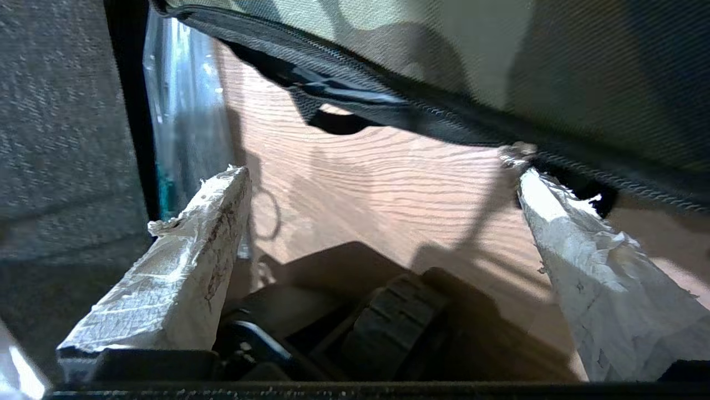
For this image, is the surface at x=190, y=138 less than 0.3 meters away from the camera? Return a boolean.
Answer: false
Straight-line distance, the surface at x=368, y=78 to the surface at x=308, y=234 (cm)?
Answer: 38.7 centimeters
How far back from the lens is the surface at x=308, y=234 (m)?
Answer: 0.510 meters
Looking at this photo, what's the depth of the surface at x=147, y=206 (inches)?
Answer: 23.6 inches
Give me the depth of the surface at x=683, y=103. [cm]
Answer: 9.1 centimeters
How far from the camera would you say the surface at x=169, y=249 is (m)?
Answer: 0.082 meters
